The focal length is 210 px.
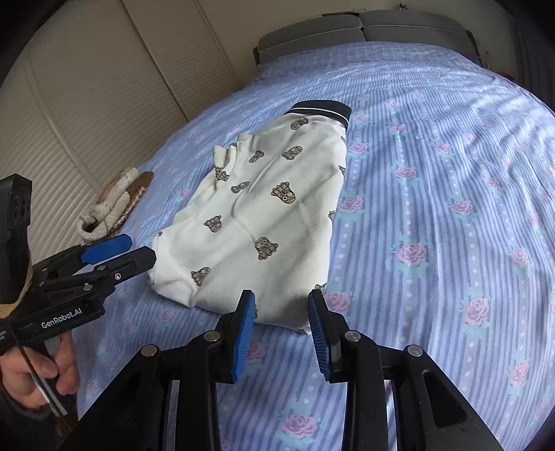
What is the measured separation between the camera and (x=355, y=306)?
0.129 meters

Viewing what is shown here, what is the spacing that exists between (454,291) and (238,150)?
28.9cm

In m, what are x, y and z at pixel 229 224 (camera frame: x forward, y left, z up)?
(0.193, 0.048, 0.013)

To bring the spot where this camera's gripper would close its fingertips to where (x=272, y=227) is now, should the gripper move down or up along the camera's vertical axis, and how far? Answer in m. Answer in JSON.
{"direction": "up", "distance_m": 0.046}

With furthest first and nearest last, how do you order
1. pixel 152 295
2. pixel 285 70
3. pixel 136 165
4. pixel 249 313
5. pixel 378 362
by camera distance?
pixel 136 165 → pixel 285 70 → pixel 152 295 → pixel 249 313 → pixel 378 362

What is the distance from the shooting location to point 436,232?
129mm

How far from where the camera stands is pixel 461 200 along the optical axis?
135mm

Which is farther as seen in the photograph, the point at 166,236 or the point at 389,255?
the point at 166,236

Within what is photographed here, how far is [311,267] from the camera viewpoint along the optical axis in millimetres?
142

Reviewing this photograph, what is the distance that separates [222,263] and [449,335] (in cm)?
18.5

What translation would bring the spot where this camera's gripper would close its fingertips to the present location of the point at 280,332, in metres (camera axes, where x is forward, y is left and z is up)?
(0.011, 0.001, -0.029)

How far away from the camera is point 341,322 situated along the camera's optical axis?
0.286 ft

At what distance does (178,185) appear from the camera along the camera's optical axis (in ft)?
1.090

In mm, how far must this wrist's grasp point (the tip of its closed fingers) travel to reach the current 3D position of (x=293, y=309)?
13

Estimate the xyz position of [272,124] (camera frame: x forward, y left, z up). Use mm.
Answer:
(252, 12, 150)

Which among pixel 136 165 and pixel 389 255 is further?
pixel 136 165

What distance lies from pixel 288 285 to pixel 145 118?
161.3 centimetres

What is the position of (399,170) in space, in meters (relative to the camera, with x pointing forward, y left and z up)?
(0.178, -0.115, 0.066)

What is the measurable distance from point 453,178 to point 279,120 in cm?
21.5

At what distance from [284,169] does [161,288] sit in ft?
0.550

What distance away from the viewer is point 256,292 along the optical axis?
15.5 cm

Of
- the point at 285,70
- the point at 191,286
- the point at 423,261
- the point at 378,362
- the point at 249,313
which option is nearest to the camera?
the point at 378,362

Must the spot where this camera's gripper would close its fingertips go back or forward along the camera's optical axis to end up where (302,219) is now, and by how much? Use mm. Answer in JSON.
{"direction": "forward", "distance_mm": 38}

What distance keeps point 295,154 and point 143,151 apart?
143.6 centimetres

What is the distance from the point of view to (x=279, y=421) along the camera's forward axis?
0.101 metres

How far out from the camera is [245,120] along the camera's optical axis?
406 mm

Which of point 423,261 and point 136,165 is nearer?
point 423,261
